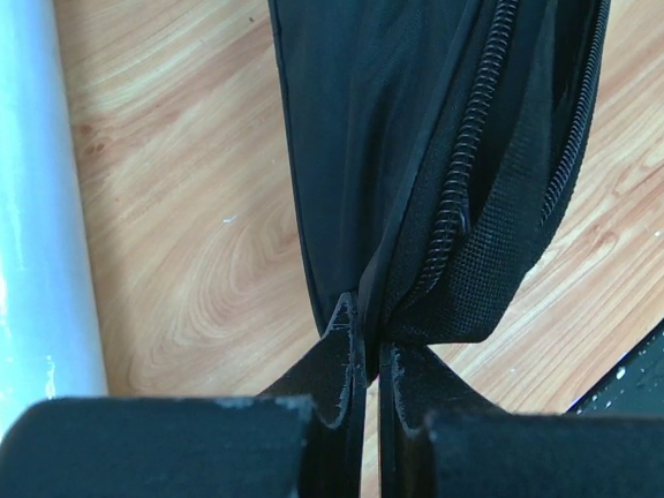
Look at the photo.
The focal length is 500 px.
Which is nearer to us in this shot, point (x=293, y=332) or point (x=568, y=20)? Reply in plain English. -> That's point (x=568, y=20).
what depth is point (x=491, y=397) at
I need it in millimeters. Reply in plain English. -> 266 mm or so.
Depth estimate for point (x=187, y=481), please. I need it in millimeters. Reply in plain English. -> Its depth is about 31 mm.
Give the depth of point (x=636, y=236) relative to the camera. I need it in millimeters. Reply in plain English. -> I'd estimate 274 mm.
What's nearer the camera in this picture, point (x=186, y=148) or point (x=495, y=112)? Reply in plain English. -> Point (x=495, y=112) is the nearer one.
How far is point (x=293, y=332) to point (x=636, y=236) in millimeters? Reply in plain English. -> Somewhere around 204 mm.
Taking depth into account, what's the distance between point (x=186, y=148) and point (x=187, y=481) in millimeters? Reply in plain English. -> Roughly 253 mm in a straight line.
